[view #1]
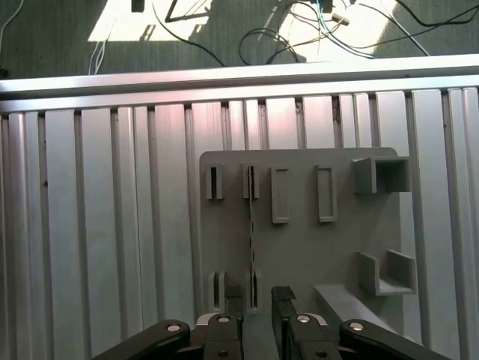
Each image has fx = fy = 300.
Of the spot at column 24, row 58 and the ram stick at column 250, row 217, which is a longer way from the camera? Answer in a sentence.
I think the spot at column 24, row 58.
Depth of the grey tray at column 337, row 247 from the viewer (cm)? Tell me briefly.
Around 30.5 cm.
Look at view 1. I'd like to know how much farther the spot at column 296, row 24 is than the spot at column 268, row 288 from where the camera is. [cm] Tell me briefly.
Close to 86.6 cm.
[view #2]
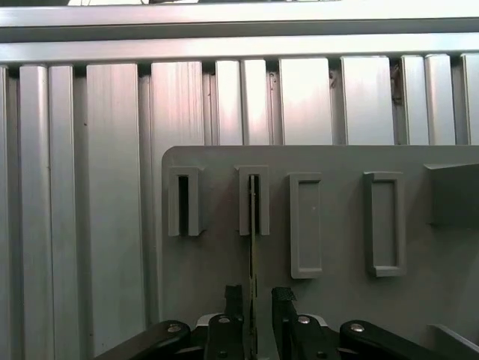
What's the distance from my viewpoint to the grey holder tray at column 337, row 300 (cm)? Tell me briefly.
17.3 cm, roughly.
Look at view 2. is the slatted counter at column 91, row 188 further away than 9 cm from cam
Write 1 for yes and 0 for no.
1
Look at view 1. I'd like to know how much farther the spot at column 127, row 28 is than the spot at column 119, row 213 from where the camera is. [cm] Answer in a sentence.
The spot at column 127, row 28 is farther by 85.6 cm.
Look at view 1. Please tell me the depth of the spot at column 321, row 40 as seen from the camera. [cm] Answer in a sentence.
Its depth is about 116.7 cm.
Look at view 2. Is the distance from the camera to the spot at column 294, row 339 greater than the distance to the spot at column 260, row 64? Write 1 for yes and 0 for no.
0
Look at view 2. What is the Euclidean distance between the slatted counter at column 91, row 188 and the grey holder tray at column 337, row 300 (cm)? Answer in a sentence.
They're about 16.2 cm apart.
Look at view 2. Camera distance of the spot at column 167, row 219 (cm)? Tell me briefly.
17.3 cm.
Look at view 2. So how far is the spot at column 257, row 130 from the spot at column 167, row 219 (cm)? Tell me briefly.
Just about 7.6 cm.
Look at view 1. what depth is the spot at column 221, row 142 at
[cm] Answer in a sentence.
I'd estimate 31.6 cm.
